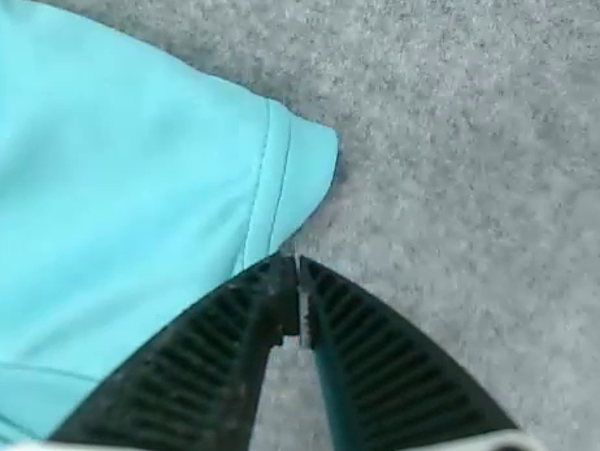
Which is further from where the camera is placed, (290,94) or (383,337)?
(290,94)

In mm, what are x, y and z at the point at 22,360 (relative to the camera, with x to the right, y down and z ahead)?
(-85, 41, 190)

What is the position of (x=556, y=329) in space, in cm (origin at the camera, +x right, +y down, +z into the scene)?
(11.0, 4.5, 25.0)

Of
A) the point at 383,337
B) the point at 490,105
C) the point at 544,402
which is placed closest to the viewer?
the point at 383,337

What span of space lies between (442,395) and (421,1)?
0.492 ft

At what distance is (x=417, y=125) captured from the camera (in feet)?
0.693

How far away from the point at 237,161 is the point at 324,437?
4.88 inches

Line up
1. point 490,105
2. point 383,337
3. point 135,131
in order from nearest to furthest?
point 383,337, point 135,131, point 490,105

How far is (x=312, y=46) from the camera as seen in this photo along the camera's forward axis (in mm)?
196

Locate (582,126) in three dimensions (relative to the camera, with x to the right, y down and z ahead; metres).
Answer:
(0.111, -0.039, 0.224)

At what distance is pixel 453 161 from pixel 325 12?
0.073 metres

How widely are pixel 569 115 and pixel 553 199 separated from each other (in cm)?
3.4

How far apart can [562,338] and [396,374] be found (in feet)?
0.612

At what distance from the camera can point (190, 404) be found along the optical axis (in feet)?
0.299

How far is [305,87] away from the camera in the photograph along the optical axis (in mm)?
199

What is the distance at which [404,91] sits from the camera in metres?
0.206

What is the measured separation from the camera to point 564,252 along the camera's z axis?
0.240 meters

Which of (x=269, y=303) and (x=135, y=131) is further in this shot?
(x=135, y=131)

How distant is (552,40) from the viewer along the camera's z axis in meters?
0.211

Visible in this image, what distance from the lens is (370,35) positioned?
19.8cm

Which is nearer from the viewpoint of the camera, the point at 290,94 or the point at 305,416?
the point at 290,94

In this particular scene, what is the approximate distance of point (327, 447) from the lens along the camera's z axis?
0.245 m

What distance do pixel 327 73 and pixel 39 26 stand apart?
0.289ft
